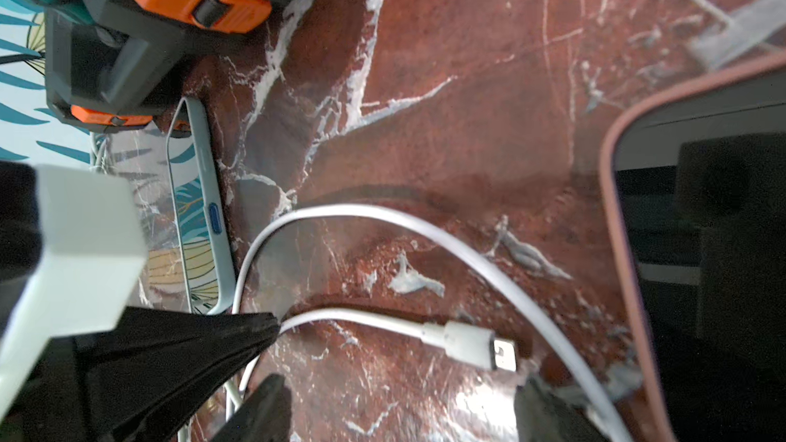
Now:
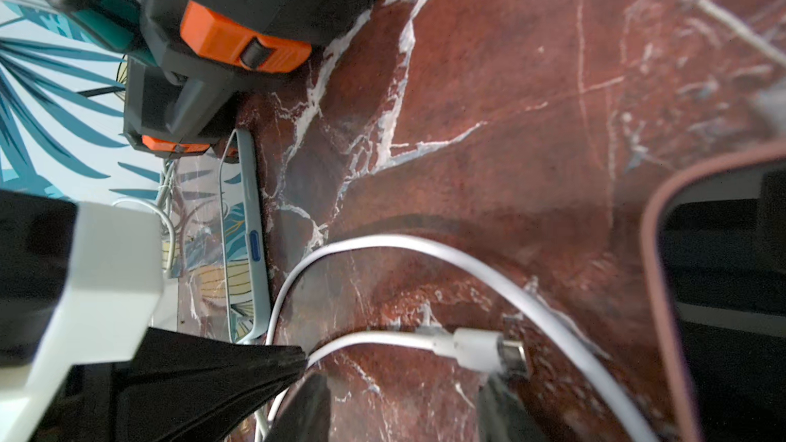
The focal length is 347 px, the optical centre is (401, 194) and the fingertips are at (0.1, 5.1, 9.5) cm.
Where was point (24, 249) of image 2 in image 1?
out of view
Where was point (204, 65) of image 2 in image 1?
[151, 22]
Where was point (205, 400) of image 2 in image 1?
[179, 371]
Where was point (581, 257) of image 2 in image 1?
[546, 194]
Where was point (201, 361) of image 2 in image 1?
[172, 334]
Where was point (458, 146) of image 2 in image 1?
[430, 101]
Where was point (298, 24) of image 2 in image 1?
out of view
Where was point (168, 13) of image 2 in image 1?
out of view
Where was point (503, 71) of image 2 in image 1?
[472, 27]
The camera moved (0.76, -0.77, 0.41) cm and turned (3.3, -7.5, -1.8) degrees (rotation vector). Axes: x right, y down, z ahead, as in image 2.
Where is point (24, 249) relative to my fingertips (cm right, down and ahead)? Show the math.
In image 1: out of view, so can't triangulate
Depth by eye ≈ 7.5 cm
Right of the camera = (x − centre x) × depth ÷ focal length = (24 − 401) × 7.5 ÷ 347 = -8.1 cm
Down from the camera = (y − centre y) × depth ÷ focal length = (249 − 194) × 7.5 ÷ 347 = 1.2 cm
Offset = (right, down, depth) − fingertips = (-8.1, 1.2, 7.5) − (0.1, 5.1, 9.5) = (-8.2, -3.9, -2.0) cm
Between the fingers? no
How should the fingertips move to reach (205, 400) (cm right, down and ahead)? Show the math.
In image 1: (179, 371)
Lens distortion: small, but non-square pixels can throw off triangulation
Depth by eye ≈ 14.1 cm
Right of the camera ≈ -8.0 cm
Down from the camera ≈ 7.8 cm
Offset = (right, down, depth) − fingertips = (-8.0, 7.8, 14.1) − (0.1, 5.1, 9.5) = (-8.1, 2.7, 4.6) cm
Between the fingers? no
